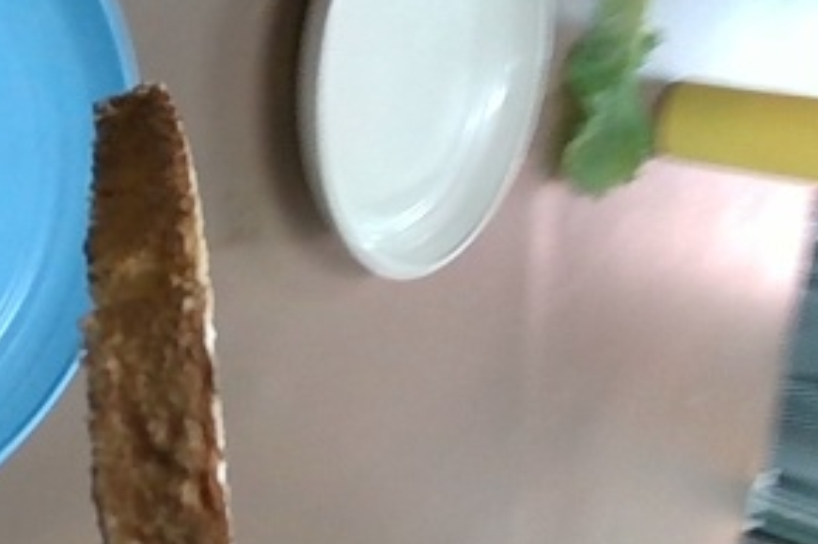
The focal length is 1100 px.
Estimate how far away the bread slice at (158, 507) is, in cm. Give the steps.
Actual size ≈ 1.4 cm
Edge pixels: (98, 510), (227, 504)
Size in pixels = √((227 - 98)² + (510 - 504)²) = 129 px
Distance from the camera = focal length × actual size / size in pixels = 1100 × 1.4 / 129 = 11.9 cm
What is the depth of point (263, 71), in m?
0.448
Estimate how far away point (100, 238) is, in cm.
12.5
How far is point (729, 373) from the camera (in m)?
1.214
